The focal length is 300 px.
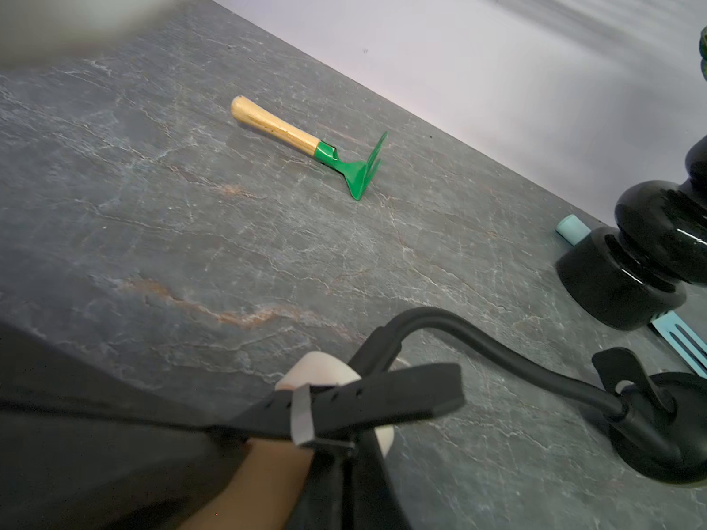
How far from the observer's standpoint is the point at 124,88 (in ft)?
0.892

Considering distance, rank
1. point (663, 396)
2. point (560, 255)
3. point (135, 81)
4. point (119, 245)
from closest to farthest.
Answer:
point (119, 245) → point (663, 396) → point (135, 81) → point (560, 255)

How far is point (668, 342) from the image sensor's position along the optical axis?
1.044 feet

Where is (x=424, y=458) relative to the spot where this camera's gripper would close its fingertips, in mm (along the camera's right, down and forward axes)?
(41, 49, 68)

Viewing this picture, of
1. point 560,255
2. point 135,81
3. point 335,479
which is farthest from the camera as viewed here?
point 560,255

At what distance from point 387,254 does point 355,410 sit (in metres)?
0.192

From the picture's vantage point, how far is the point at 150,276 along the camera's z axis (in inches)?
6.76

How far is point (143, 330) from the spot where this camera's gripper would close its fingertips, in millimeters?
123

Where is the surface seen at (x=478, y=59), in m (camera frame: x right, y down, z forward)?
(0.180, -0.278, 0.431)

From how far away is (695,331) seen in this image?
1.134ft

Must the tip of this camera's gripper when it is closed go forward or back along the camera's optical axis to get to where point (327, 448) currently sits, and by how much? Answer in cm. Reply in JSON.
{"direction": "back", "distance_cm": 2.6}

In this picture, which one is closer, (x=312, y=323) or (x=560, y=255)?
(x=312, y=323)

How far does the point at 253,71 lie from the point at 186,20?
0.491 ft

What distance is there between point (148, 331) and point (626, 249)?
0.386 m

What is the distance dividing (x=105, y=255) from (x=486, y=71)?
0.503m

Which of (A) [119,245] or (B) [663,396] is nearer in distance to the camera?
(A) [119,245]

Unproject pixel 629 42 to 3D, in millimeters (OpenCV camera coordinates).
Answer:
(339, -257, 370)

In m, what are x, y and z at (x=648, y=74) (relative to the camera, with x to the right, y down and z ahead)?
(0.370, -0.223, 0.379)

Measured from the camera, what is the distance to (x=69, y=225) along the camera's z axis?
173mm

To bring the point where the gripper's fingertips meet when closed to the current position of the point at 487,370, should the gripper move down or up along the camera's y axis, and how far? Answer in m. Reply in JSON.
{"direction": "down", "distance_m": 0.021}

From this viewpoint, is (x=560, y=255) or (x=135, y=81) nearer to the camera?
(x=135, y=81)

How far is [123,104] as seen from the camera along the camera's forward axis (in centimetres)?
25.8

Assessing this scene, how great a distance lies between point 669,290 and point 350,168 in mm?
310

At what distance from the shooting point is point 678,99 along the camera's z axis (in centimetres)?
38.1

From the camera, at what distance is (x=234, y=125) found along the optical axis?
11.61 inches

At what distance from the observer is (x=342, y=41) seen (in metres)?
0.481

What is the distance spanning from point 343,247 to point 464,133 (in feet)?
1.177
